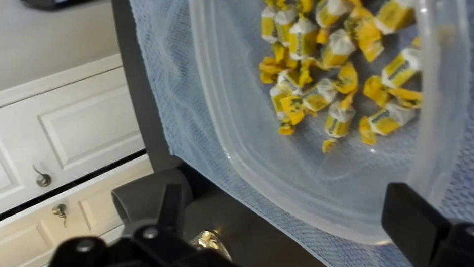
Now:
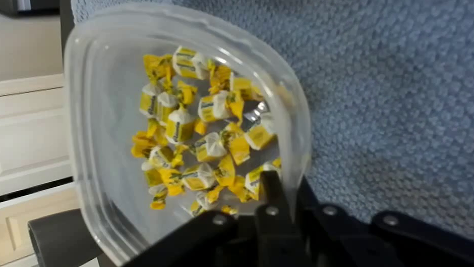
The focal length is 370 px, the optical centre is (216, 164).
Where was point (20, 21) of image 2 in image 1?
[60, 13]
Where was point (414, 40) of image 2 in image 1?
out of view
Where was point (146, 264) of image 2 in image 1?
on the gripper
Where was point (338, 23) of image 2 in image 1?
out of view
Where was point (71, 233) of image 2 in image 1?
[152, 196]
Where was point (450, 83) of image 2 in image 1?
out of view
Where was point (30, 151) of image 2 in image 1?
[89, 137]
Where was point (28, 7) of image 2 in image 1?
out of view
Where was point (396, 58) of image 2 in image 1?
out of view
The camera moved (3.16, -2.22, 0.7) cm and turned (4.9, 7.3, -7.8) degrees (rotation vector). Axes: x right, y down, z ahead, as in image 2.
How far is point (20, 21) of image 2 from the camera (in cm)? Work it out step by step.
Same point in image 1: (60, 13)
Lens distortion: small
With the camera's turn undone = (60, 13) rotated by (-4.9, -7.3, 7.8) degrees = (29, 18)
Parallax in x = 29 - 20 = 9 px, too small to triangulate
Depth by eye ≈ 175.1 cm
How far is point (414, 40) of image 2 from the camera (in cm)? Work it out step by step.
Same point in image 1: out of view, so can't triangulate
Depth by eye ≈ 14.1 cm
